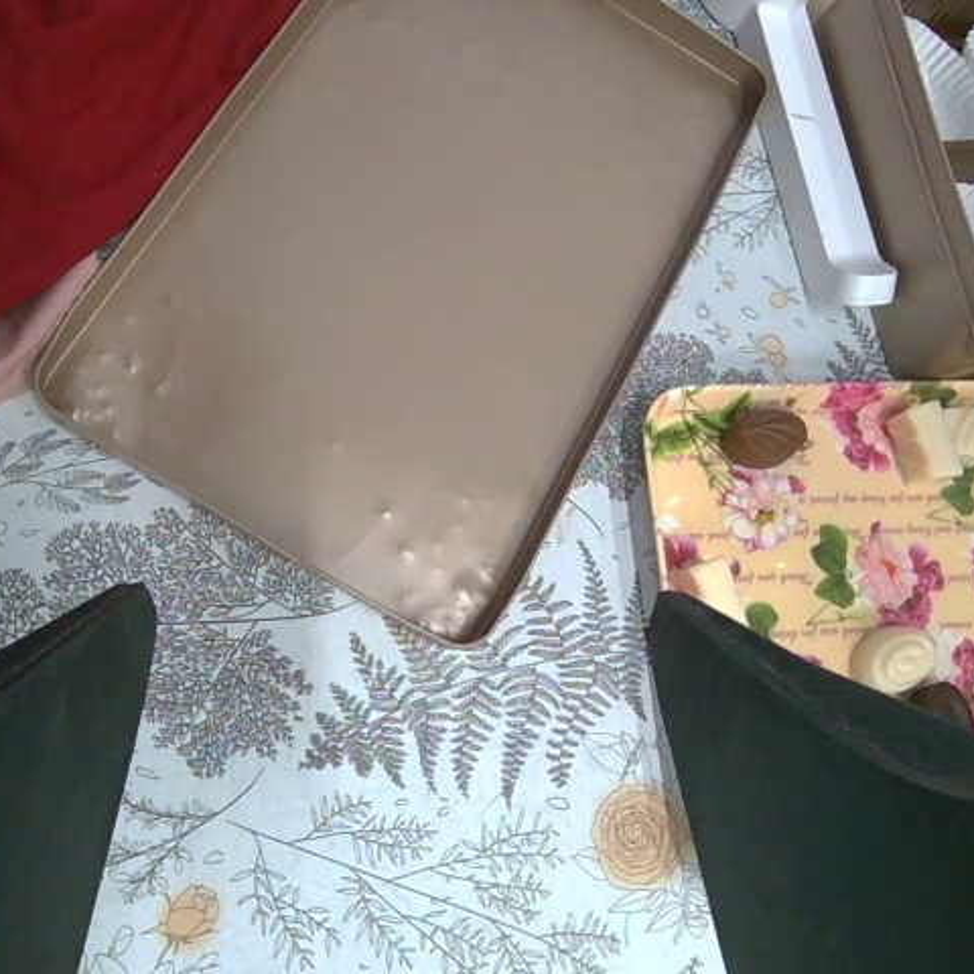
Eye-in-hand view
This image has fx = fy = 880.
remaining fingertip advance to the flat brown lid? Round it.
22 cm forward.
